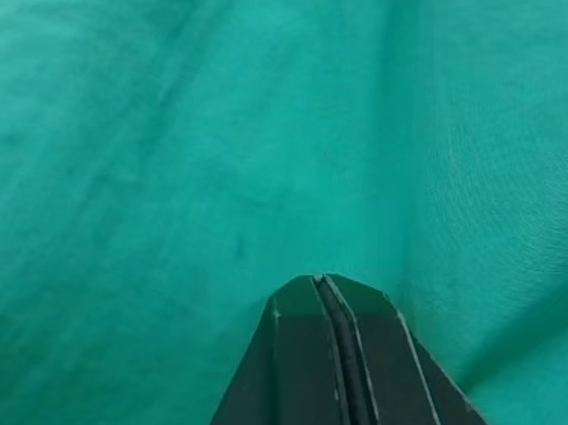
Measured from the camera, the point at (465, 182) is 96 mm away.
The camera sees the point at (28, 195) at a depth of 80 mm.
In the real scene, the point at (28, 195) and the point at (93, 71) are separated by 26 mm, point to point.
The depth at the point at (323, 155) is 108 mm.
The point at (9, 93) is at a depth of 86 mm.
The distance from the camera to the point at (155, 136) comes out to 101 mm.
